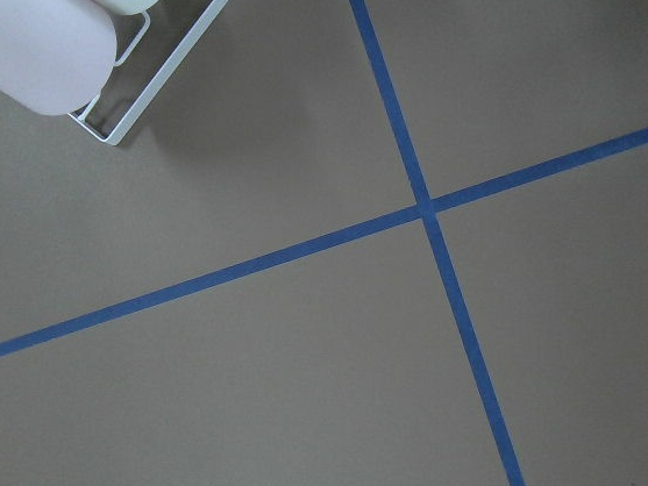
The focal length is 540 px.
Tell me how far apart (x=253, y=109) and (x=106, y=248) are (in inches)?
5.98

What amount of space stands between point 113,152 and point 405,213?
0.734ft

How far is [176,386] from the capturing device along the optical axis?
40.2cm

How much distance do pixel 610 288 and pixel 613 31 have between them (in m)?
0.172

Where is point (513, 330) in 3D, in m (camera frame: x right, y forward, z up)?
(0.129, 0.365, -0.060)

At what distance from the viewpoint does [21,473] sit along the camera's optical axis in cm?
41.9

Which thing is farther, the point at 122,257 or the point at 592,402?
the point at 122,257

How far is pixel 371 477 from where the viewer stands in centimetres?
37.7

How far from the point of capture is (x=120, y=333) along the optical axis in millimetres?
410

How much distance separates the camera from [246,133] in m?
0.399

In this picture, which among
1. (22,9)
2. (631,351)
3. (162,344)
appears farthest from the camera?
(162,344)

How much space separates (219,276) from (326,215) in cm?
9.1

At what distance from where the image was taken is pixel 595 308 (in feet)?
1.170

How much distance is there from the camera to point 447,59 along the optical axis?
377 mm

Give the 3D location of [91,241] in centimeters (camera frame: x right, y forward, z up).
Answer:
(-17.6, 41.5, 0.1)

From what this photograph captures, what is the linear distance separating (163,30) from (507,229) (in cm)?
28.9

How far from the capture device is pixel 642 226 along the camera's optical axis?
354 mm

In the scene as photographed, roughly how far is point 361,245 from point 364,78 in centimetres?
11.8

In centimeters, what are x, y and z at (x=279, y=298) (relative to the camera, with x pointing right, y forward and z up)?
(-3.2, 39.1, -4.0)

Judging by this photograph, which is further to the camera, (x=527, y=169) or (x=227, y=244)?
(x=227, y=244)

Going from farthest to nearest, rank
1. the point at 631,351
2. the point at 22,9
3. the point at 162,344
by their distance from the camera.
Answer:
the point at 162,344 > the point at 631,351 > the point at 22,9

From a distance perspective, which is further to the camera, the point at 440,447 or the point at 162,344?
the point at 162,344

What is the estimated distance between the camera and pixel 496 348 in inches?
14.41
